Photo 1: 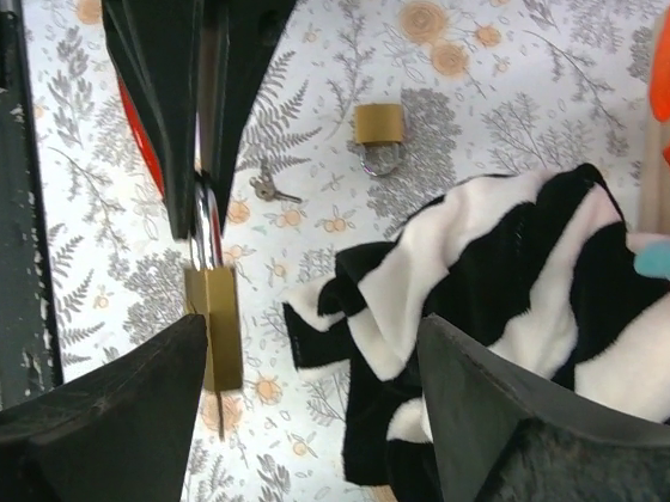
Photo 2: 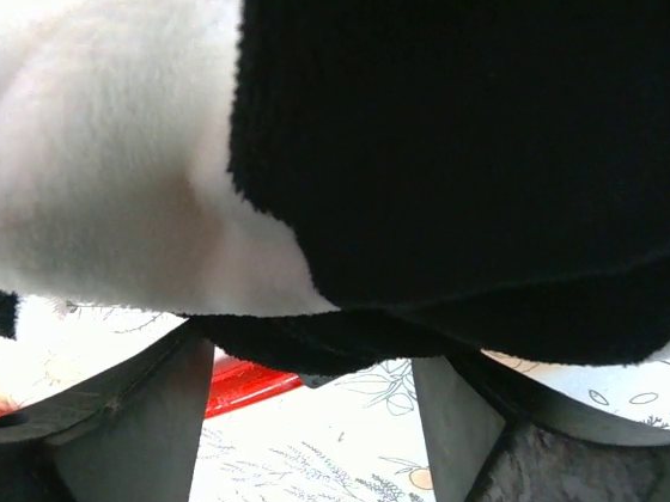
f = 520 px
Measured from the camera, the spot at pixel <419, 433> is 17.1 centimetres away.
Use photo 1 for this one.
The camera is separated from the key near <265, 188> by 40.8 centimetres.
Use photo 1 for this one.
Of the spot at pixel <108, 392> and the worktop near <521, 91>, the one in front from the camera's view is the spot at pixel <108, 392>.
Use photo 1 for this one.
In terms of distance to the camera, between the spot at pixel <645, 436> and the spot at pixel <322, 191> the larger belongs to the spot at pixel <322, 191>.
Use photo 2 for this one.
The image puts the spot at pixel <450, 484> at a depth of 10.5 centimetres.
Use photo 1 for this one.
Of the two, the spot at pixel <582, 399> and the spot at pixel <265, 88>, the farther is the spot at pixel <265, 88>.
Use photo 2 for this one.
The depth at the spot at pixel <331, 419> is 17.5 centimetres.
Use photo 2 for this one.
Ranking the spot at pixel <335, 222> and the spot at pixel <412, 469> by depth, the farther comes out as the spot at pixel <412, 469>.
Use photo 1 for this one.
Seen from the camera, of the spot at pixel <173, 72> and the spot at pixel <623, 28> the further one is the spot at pixel <623, 28>.
